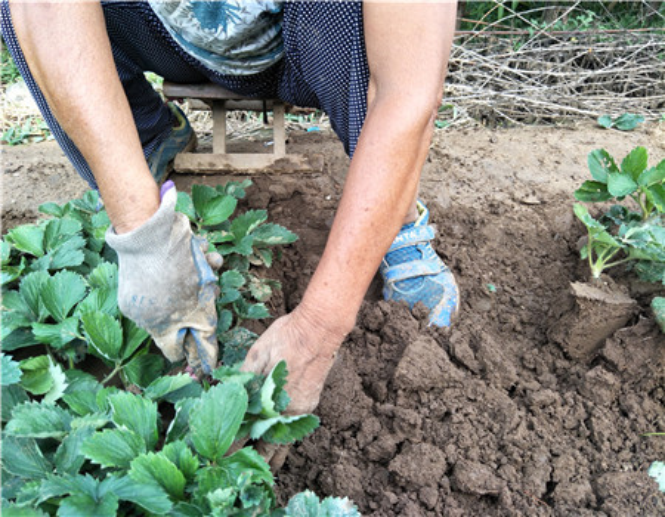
> Say which is nearer to the lens: the serrated leaf at (x=217, y=420) or the wooden slat at (x=247, y=163).
[A] the serrated leaf
[B] the wooden slat
[A] the serrated leaf
> How distant is the serrated leaf at (x=217, y=420) from the stool leg at (x=278, y=129)?
[A] 2.0 ft
[B] 4.2 ft
[A] 2.0 ft
> Depth reading at the wooden stool at (x=219, y=136)?
[A] 0.7 ft
[B] 2.4 ft
[C] 4.4 ft
[D] 1.3 ft
[C] 4.4 ft
> Let me know the depth of pixel (x=319, y=362).
[A] 5.1 ft
[B] 15.3 ft
[C] 8.8 ft
[D] 2.9 ft
[D] 2.9 ft
